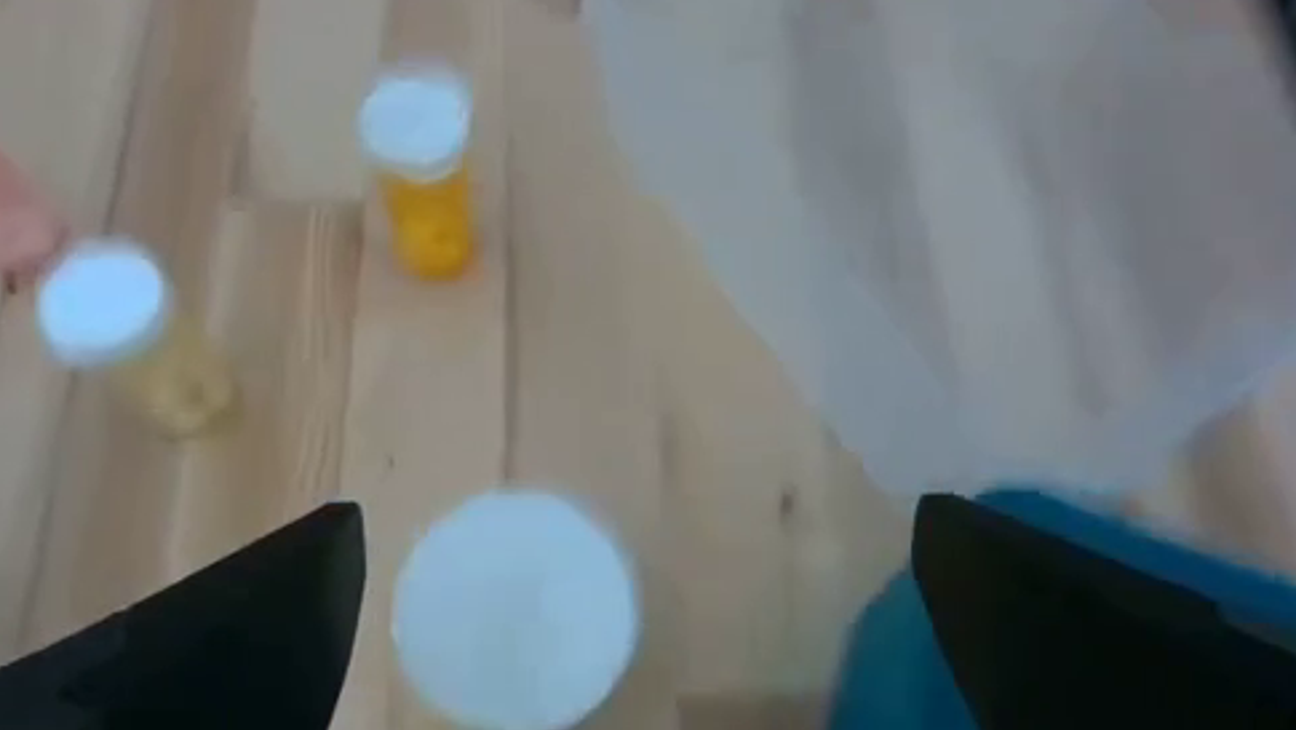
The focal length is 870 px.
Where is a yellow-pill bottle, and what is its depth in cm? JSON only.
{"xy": [415, 118], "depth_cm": 20.7}
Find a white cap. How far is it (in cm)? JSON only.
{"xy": [514, 589], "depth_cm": 15.9}
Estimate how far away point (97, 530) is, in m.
0.228
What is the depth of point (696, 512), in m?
0.236
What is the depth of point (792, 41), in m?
0.302
